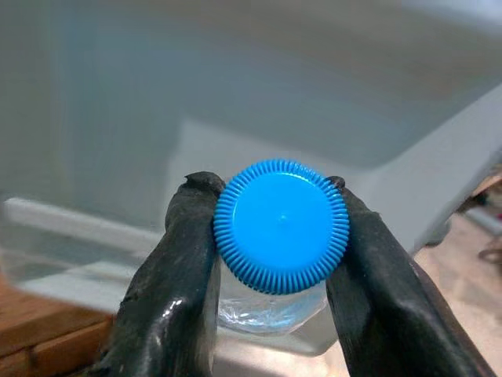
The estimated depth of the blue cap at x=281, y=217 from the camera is 7.3 centimeters.
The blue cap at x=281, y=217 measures 3.1 centimeters across.
